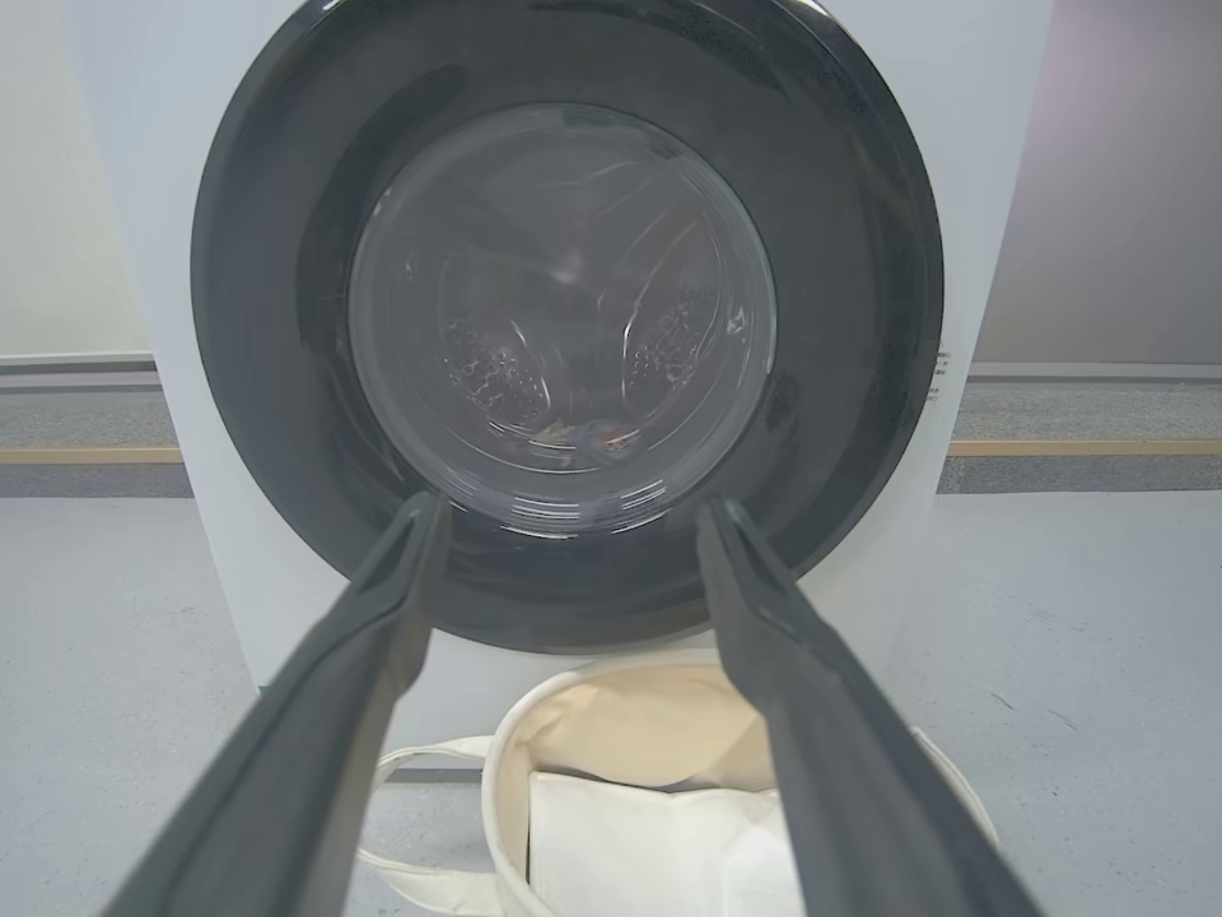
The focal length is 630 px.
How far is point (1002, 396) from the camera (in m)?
1.306
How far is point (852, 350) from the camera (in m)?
0.413
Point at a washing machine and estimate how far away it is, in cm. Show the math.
Location: (565, 243)
Edges: (161, 373), (965, 373)
Size in the image = 965 - 161 = 804 px
Real size ~ 59.1 cm
Depth = focal length * real size / size in the image = 630 * 59.1 / 804 = 46.3 cm
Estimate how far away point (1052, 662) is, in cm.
81.9
